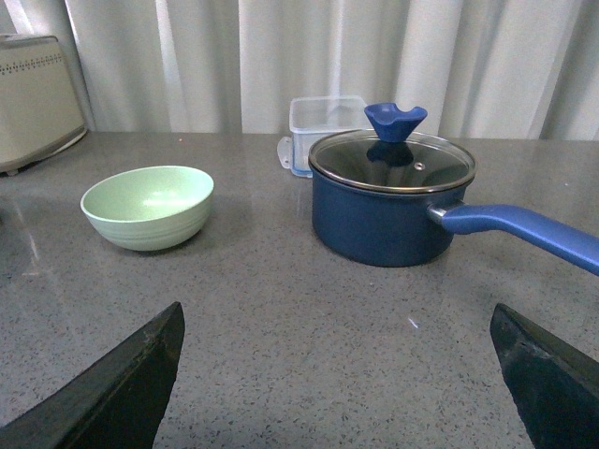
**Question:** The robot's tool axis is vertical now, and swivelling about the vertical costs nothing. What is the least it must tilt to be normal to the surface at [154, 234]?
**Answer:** 74°

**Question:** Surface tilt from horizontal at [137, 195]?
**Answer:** 65°

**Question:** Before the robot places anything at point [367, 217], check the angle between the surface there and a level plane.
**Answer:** 85°

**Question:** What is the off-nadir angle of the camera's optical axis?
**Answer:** 59°

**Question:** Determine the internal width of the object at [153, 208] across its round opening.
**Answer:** 12.8 centimeters

